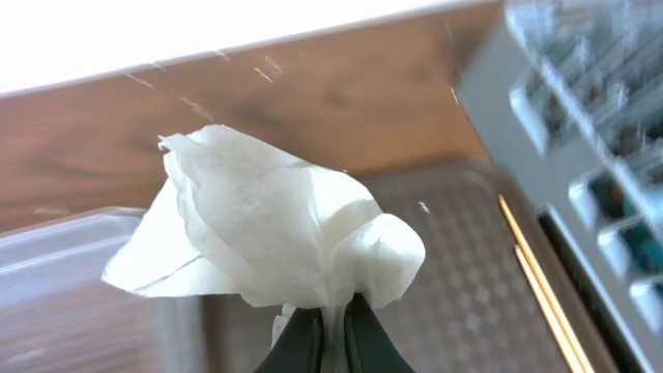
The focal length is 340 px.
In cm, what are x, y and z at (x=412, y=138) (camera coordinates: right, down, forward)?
(8.4, -5.2, 35.8)

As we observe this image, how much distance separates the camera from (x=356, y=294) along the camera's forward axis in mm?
86

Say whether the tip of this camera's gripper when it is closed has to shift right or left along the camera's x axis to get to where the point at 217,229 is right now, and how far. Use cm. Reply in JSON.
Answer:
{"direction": "left", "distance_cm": 3.9}

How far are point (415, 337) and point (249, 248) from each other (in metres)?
0.21

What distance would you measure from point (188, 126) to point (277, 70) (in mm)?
118

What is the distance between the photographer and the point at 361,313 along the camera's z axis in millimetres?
75

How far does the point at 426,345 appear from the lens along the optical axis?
0.889 ft

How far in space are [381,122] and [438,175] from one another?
83mm

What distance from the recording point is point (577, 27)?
31.9 cm

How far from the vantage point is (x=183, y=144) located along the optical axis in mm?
125

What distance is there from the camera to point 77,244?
0.707 feet

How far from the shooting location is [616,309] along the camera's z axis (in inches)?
10.15

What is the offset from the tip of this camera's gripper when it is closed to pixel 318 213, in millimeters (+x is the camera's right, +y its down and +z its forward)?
(-4, -24, 21)

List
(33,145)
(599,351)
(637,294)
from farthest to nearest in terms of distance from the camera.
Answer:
(33,145), (599,351), (637,294)

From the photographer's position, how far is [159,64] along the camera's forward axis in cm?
37.9

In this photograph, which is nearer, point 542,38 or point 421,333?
point 421,333

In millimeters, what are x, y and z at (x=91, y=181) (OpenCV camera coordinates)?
(-231, -5, 317)

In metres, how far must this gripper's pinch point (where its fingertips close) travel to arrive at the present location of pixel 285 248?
0.03

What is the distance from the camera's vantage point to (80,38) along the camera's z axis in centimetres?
33.3

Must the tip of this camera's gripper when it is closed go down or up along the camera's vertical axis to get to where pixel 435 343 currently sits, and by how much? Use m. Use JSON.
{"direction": "down", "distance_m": 0.093}

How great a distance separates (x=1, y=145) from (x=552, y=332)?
537mm

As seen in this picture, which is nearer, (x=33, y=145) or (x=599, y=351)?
(x=599, y=351)

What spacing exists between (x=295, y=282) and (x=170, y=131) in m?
0.30

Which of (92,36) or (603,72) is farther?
(92,36)

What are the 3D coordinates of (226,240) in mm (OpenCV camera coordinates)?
(-37, 18, 114)

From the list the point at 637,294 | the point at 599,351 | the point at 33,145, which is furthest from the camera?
the point at 33,145

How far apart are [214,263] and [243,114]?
0.27 m
